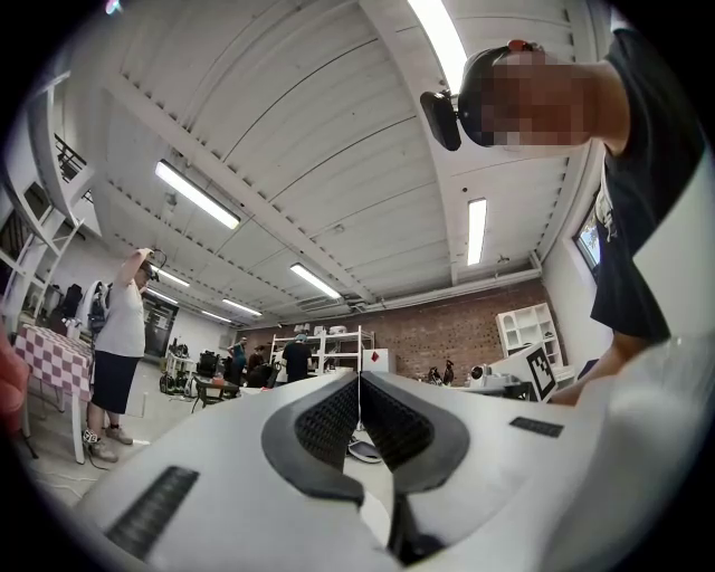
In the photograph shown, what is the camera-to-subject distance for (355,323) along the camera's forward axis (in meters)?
4.37

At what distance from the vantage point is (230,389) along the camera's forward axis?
6.549 ft

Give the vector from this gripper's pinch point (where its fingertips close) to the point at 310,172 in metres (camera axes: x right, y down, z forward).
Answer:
(-0.551, -1.295, 1.515)

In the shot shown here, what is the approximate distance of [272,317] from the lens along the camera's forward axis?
546.3 cm

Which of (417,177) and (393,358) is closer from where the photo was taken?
(417,177)

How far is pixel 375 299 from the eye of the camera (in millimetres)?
4360

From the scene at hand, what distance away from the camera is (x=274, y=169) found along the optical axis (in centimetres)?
155.2

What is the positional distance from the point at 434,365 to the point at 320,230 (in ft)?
10.88

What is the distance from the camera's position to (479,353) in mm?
2759

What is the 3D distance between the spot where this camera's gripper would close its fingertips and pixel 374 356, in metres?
3.35

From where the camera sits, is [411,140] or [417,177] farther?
[417,177]

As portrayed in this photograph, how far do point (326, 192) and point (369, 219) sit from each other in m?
0.67

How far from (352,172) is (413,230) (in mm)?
1221

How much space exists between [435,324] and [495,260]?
6.011 feet

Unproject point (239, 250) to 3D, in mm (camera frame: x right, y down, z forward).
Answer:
(-2259, -641, 2768)

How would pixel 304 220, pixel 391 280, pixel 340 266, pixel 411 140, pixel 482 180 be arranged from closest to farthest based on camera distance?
1. pixel 411 140
2. pixel 482 180
3. pixel 304 220
4. pixel 340 266
5. pixel 391 280

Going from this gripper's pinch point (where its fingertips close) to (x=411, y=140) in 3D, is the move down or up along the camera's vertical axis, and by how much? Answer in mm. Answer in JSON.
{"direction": "up", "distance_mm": 1453}

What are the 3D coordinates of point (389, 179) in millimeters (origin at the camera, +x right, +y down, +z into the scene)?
(337, -1181, 1691)

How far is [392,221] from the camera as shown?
2.24 m

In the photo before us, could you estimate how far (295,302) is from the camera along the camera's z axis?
4.50 meters

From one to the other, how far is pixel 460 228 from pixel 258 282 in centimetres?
430.9

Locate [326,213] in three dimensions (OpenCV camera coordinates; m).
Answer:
(-0.435, -0.952, 2.143)

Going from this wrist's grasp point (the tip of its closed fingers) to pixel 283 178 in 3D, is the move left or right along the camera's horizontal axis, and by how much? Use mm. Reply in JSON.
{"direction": "left", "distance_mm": 883}

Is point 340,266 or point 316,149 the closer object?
point 316,149

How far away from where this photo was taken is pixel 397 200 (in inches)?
76.38

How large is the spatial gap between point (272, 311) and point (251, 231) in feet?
11.24

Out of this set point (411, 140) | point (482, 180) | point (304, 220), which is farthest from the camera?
point (304, 220)
